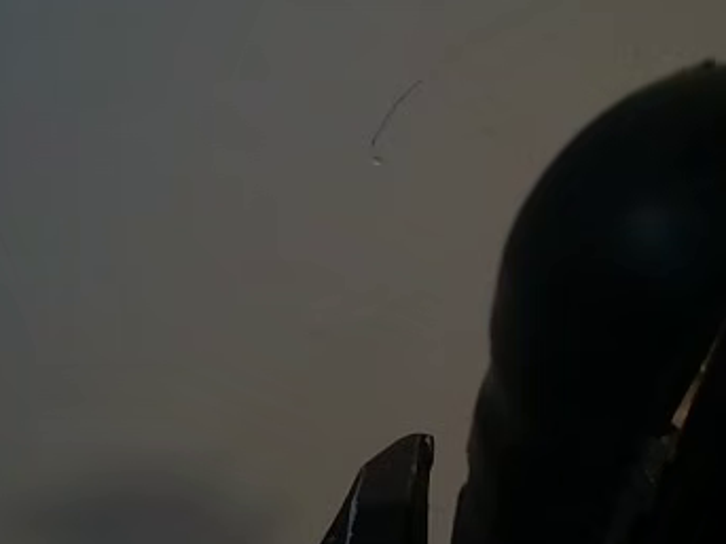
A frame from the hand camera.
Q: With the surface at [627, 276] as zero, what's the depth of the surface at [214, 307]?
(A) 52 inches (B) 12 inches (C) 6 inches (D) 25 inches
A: (B) 12 inches
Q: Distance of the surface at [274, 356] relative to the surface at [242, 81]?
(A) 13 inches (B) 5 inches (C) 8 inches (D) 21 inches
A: (B) 5 inches
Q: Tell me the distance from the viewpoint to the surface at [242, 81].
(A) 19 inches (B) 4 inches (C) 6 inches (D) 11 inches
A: (D) 11 inches
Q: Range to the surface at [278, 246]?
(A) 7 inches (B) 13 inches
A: (B) 13 inches
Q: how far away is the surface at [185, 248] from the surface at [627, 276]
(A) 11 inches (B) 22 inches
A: (A) 11 inches
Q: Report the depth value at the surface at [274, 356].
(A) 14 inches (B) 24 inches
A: (A) 14 inches
